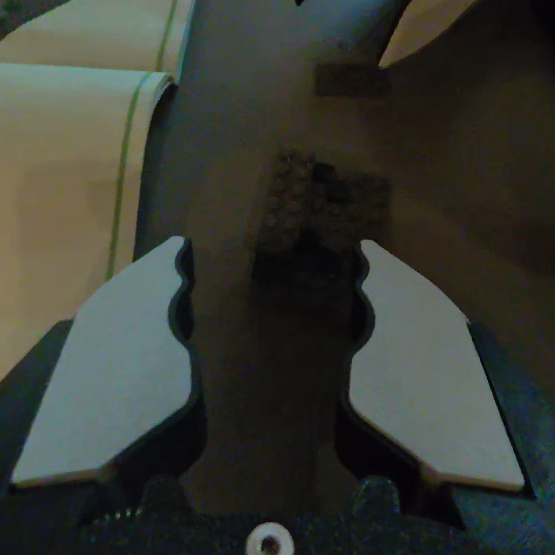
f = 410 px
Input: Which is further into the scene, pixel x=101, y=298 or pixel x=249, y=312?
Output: Pixel x=249, y=312
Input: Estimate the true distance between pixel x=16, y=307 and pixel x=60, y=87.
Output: 9.3 centimetres
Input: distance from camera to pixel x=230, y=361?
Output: 15.5 centimetres
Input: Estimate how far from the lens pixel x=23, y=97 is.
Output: 16.5 centimetres
